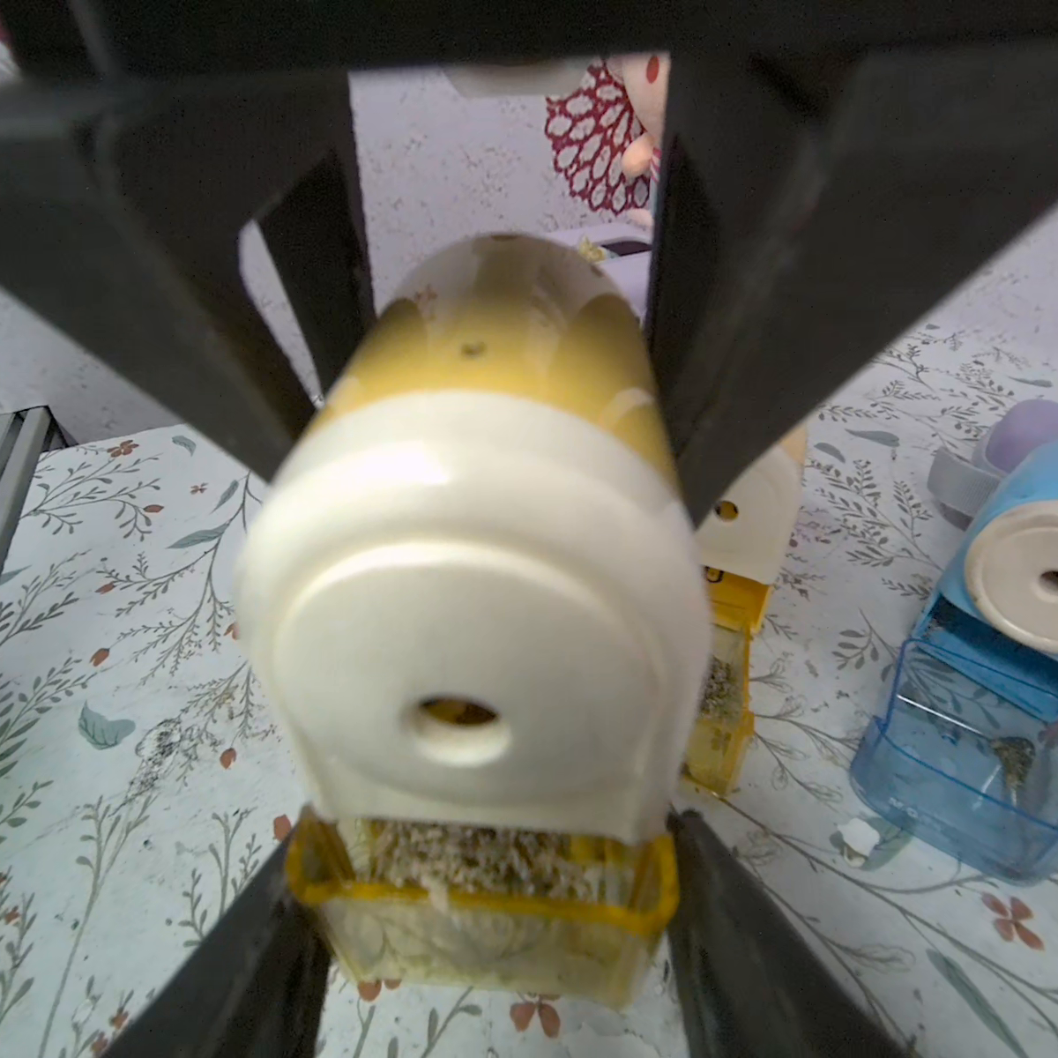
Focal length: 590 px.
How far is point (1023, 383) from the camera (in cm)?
44.1
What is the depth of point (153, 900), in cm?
17.9
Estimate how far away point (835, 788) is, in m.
0.204
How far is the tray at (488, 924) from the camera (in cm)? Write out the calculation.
Actual size ~ 4.6 cm
Edge pixels: (298, 898), (668, 922)
Apparent size = sqrt((668 - 298)**2 + (922 - 898)**2) = 371 px
Distance = focal length * actual size / apparent size = 590 * 4.6 / 371 = 7.3 cm
